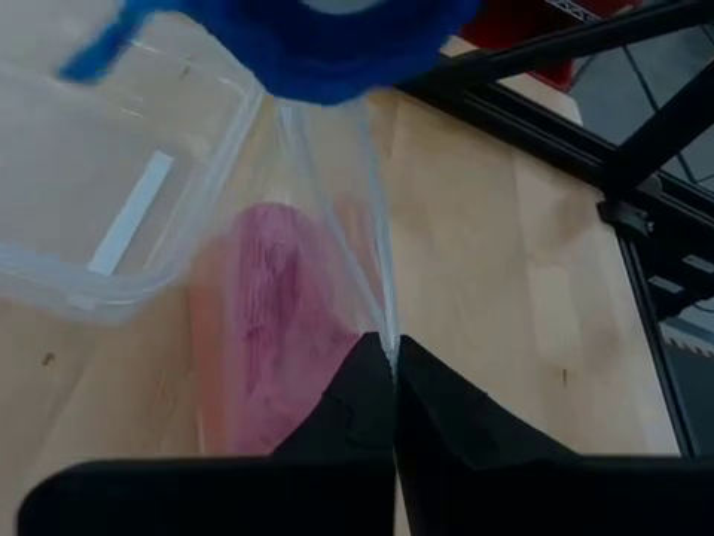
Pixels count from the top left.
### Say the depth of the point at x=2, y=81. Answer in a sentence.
In camera coordinates, the point at x=2, y=81 has a depth of 0.283 m.

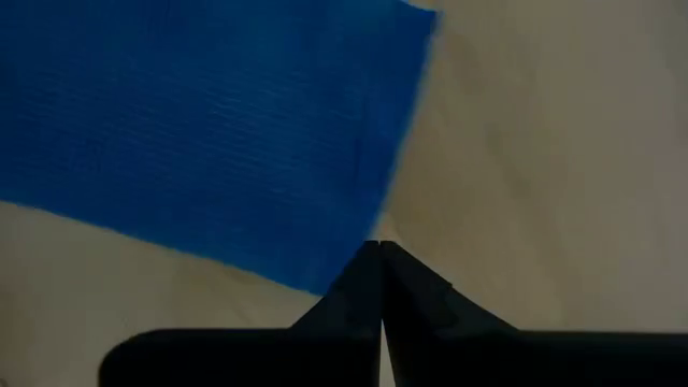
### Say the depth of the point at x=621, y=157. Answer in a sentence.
In camera coordinates, the point at x=621, y=157 has a depth of 0.127 m.

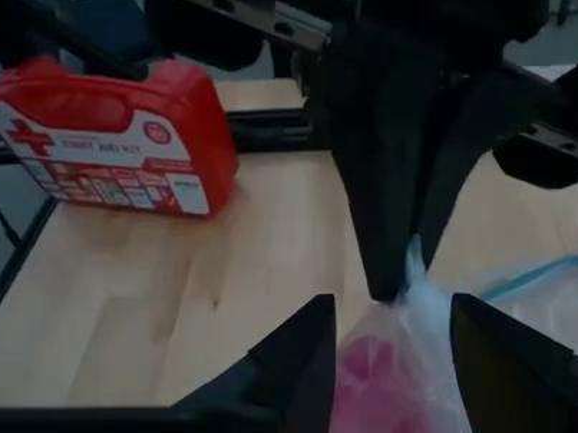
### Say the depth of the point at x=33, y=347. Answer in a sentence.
In camera coordinates, the point at x=33, y=347 has a depth of 0.498 m.

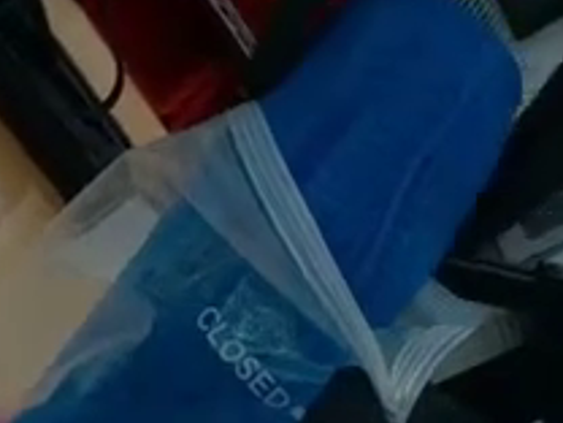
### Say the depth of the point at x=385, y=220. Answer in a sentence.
In camera coordinates, the point at x=385, y=220 has a depth of 0.122 m.

